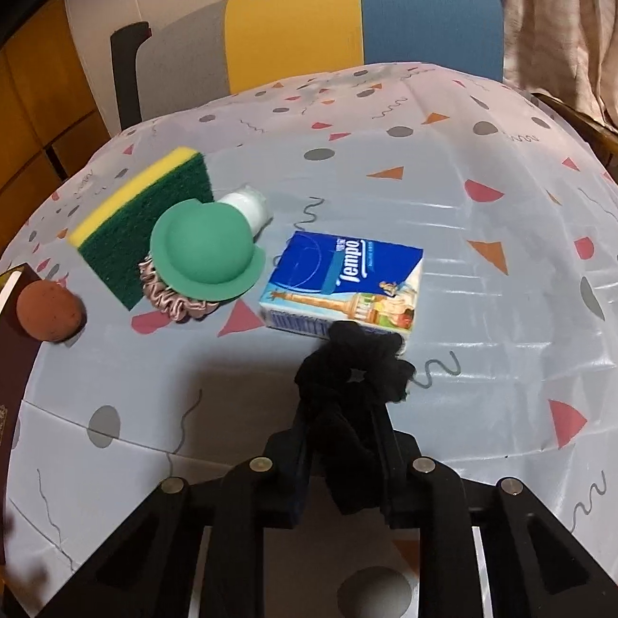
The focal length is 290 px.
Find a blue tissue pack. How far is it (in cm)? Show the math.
Pixel: (346, 281)
Opposite edges: (269, 278), (417, 297)
Apparent size = sqrt((417 - 269)^2 + (297 - 278)^2) = 149 px
True size: about 7.2 cm
Distance from the camera = focal length * true size / apparent size = 290 * 7.2 / 149 = 14.0 cm
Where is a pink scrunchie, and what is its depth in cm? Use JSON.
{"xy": [178, 302], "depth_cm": 14.5}
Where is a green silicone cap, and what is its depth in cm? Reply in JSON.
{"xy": [206, 250], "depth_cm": 14.9}
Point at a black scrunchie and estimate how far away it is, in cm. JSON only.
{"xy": [356, 376], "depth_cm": 11.0}
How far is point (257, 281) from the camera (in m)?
0.174
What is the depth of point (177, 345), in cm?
15.2
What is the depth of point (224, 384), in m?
0.138
